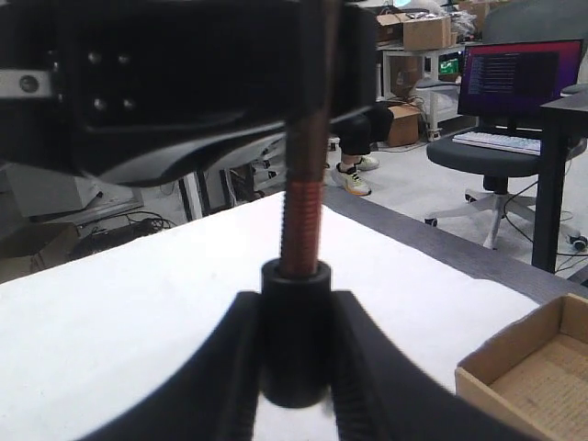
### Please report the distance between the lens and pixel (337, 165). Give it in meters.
Measured from the camera, pixel (337, 165) is 2.797 m away.

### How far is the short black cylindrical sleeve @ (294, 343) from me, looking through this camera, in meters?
The short black cylindrical sleeve @ (294, 343) is at a depth of 0.106 m.

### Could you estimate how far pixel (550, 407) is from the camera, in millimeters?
Relative to the camera, pixel (550, 407) sits at a depth of 355 mm.

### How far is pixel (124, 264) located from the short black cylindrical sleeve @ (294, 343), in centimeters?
The direct distance between pixel (124, 264) and the short black cylindrical sleeve @ (294, 343) works out to 61.1 cm.

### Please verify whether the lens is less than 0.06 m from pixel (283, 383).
no

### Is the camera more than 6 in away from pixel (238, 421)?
no

